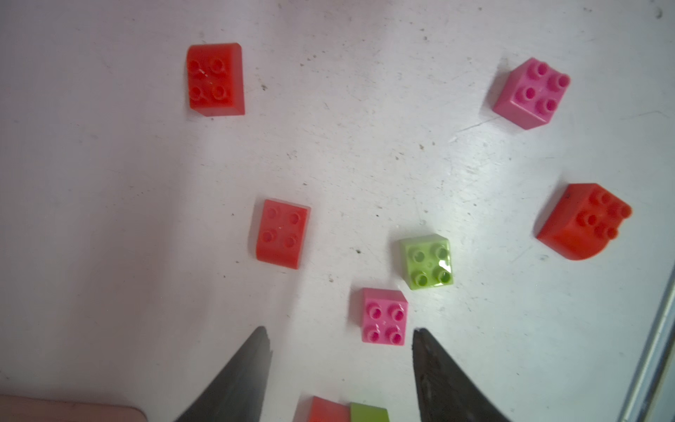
in-plane offset from the gripper axis to the pink brick at 535,88 = 13.1 centimeters to the right / 8.4 centimeters up
fingertips to the lime green brick at 425,251 = 9.9 centimeters
fingertips to the pink brick at 535,88 along approach axis = 11.0 centimeters
